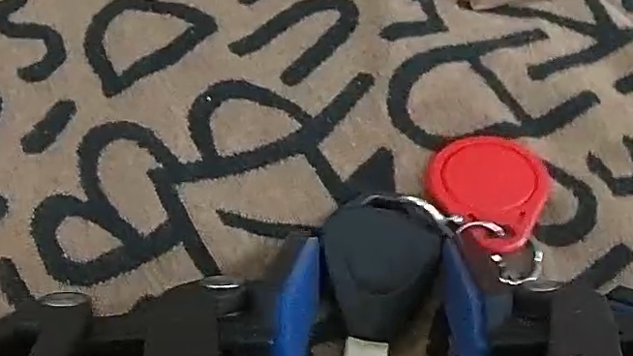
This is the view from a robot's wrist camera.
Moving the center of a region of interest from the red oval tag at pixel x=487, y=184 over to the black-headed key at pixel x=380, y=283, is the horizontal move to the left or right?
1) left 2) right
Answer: 1
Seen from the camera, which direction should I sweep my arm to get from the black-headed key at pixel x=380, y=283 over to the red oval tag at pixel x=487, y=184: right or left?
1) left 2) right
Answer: 2
